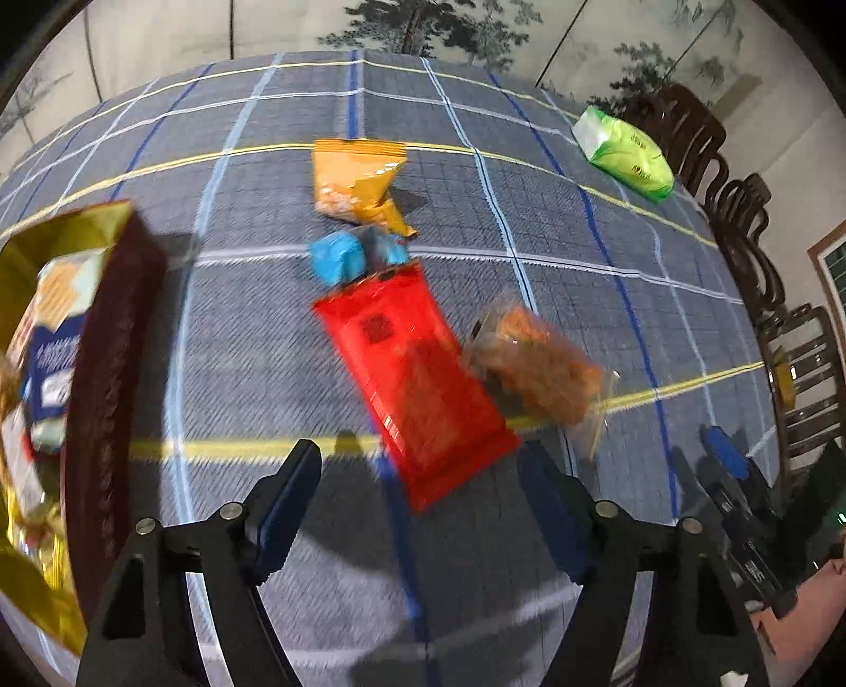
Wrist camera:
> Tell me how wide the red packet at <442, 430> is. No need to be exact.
0.05 meters
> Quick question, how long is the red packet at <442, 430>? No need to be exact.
0.11 meters
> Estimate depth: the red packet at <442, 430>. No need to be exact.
0.14 meters
